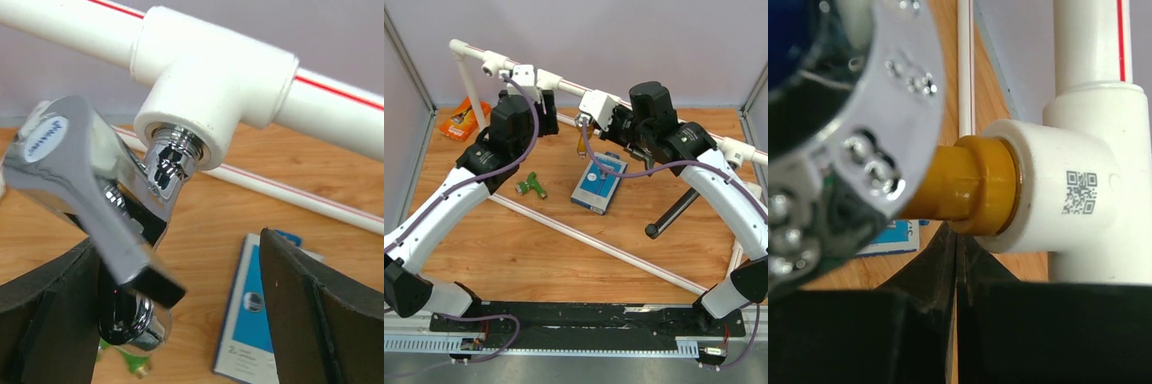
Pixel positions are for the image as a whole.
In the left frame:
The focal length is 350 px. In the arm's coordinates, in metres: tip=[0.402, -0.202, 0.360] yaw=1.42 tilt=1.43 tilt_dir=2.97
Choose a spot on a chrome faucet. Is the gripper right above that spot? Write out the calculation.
Chrome faucet: pixel (85, 184)
Going straight down, the gripper lands at: (156, 344)
Offset right in the image ≈ -0.030 m
Offset up in the image ≈ -0.022 m, after correcting for the viewing angle (in raw pixels, the point is above the landing spot)
Image right, in the arm's axes = (cos(yaw), sin(yaw)) = (cos(1.42), sin(1.42)) = (0.150, 0.989)
Image up, in the arm's axes = (-sin(yaw), cos(yaw)) = (-0.989, 0.150)
Move = offset right × image right + offset up × image up = -0.030 × (0.150, 0.989) + (-0.022) × (-0.989, 0.150) = (0.017, -0.033) m
Goal = tip + move = (0.402, -0.202) + (0.017, -0.033) = (0.419, -0.235) m
Length of the move = √(0.017² + (-0.033)²) = 0.037 m
Lined up (within 0.02 m)? 0.037 ≥ 0.02, so no
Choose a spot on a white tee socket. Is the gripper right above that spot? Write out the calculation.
White tee socket: pixel (208, 88)
Going straight down, the gripper lands at: (156, 344)
Offset right in the image ≈ 0.002 m
Offset up in the image ≈ 0.039 m
Image right, in the arm's axes = (cos(yaw), sin(yaw)) = (cos(1.42), sin(1.42)) = (0.150, 0.989)
Image up, in the arm's axes = (-sin(yaw), cos(yaw)) = (-0.989, 0.150)
Move = offset right × image right + offset up × image up = 0.002 × (0.150, 0.989) + 0.039 × (-0.989, 0.150) = (-0.038, 0.008) m
Goal = tip + move = (0.402, -0.202) + (-0.038, 0.008) = (0.364, -0.194) m
Length of the move = √((-0.038)² + 0.008²) = 0.039 m
Lined up (within 0.02 m)? 0.039 ≥ 0.02, so no
